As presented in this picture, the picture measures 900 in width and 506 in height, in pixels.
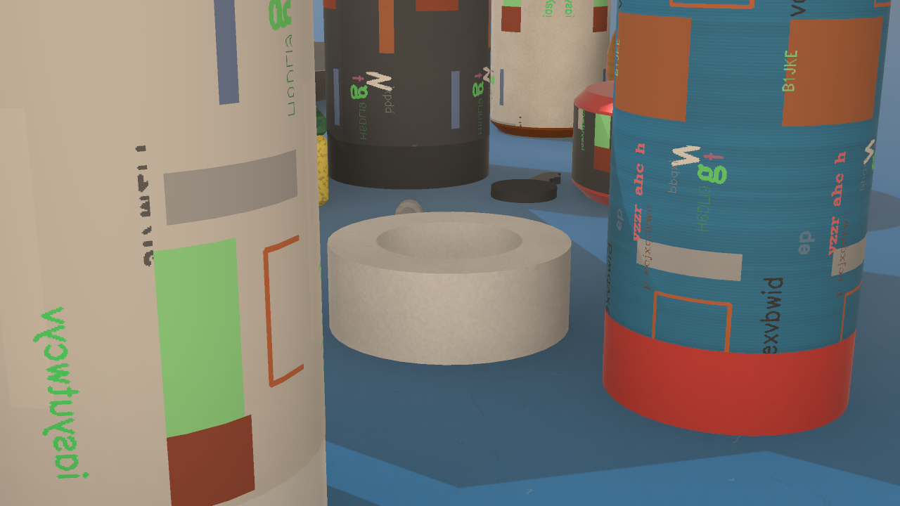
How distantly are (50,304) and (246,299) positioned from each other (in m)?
0.022

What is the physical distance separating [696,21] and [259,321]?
0.087 m

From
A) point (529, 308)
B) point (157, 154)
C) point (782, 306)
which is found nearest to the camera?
point (157, 154)

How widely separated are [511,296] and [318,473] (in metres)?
0.080

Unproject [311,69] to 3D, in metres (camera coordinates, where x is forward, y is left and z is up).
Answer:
(0.138, 0.017, 0.023)

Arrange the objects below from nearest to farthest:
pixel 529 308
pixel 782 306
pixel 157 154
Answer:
pixel 157 154 < pixel 782 306 < pixel 529 308

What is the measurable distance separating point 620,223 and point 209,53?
0.316ft

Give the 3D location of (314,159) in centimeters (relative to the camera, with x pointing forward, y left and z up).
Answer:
(14.2, 1.7, 1.2)

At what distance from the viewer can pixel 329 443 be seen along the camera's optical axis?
0.186m

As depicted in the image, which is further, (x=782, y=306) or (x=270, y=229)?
(x=782, y=306)

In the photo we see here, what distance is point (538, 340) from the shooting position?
22.8 centimetres

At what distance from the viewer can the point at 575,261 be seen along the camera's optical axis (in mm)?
294

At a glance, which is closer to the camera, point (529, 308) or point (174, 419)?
point (174, 419)

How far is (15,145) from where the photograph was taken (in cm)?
11.5

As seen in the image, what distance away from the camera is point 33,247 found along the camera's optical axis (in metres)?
0.118

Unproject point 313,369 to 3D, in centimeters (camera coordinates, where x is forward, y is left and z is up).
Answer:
(14.5, 1.8, -1.5)

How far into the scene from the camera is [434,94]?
37.5cm

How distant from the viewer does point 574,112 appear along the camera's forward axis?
36.9 cm

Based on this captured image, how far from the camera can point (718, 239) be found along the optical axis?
18.1cm

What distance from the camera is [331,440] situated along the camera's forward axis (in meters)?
0.187

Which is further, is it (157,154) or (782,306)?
(782,306)

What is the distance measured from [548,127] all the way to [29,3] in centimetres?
38.2

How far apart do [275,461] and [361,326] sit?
89 millimetres
